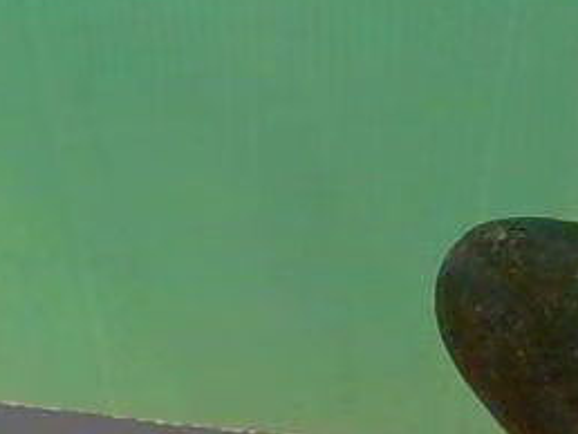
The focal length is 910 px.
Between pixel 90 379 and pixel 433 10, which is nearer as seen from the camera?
pixel 433 10

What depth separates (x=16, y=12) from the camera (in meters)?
0.21

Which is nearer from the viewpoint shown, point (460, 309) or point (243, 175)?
point (460, 309)

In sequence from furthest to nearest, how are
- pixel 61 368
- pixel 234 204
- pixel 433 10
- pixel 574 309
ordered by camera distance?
1. pixel 61 368
2. pixel 234 204
3. pixel 433 10
4. pixel 574 309

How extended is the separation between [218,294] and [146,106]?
62 mm

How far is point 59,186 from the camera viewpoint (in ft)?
0.79

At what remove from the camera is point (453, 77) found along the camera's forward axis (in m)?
0.21

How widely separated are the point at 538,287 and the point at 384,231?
15.0cm

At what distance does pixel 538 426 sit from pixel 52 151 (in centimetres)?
17.3

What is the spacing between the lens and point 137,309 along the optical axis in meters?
0.27

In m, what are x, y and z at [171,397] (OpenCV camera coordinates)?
(-0.037, 0.057, 0.286)

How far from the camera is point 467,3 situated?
0.20 metres

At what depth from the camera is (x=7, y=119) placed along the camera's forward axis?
230mm

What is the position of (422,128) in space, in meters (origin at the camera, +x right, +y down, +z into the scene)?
(0.031, -0.021, 0.220)

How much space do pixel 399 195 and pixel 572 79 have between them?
48mm

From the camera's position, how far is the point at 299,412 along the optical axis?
283mm

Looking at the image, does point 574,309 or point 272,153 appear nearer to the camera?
point 574,309

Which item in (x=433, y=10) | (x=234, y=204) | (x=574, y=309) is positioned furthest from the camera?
(x=234, y=204)

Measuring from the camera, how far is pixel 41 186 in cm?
24.2

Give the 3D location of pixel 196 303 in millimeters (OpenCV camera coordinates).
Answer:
(-27, 25, 261)

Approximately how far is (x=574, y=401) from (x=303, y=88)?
5.61 inches

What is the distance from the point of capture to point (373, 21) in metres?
0.20

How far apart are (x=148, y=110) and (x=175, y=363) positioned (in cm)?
8.9
